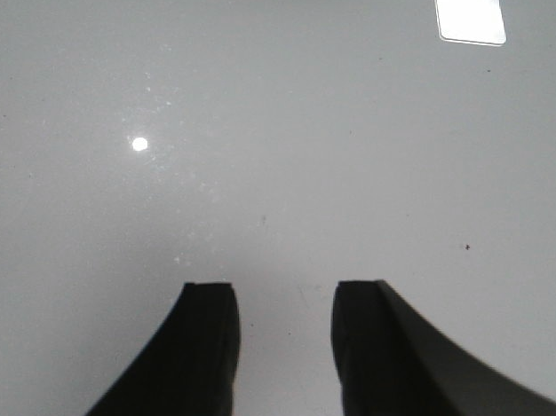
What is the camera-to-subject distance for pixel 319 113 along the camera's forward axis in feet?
1.19

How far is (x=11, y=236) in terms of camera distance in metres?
0.30

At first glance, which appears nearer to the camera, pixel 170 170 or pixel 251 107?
pixel 170 170

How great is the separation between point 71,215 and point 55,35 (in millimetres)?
170

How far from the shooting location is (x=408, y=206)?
0.34m

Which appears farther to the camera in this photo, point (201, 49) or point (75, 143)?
point (201, 49)

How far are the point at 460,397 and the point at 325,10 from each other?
1.326 feet

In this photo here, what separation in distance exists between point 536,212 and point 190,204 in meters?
0.27

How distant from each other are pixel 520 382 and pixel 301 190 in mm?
194

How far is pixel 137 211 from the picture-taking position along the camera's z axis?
31.6 cm

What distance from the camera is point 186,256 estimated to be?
12.04 inches

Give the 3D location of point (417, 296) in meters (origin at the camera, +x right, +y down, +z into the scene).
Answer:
(0.097, 0.062, 0.308)

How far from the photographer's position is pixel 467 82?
388 millimetres

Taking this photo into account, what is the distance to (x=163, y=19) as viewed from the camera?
390 millimetres

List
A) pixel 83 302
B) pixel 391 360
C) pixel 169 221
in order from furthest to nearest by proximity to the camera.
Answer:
1. pixel 169 221
2. pixel 83 302
3. pixel 391 360

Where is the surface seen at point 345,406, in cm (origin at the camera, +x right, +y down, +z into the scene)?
(1.4, 4.2, 9.5)

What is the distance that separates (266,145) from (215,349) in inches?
10.71

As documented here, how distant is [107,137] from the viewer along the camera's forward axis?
0.34m

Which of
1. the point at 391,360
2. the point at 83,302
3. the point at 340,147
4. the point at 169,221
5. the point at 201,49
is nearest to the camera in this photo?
the point at 391,360

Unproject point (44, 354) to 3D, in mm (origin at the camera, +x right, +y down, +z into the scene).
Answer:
(-145, 91, 275)

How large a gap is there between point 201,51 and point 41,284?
8.85 inches

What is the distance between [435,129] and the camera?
0.36m
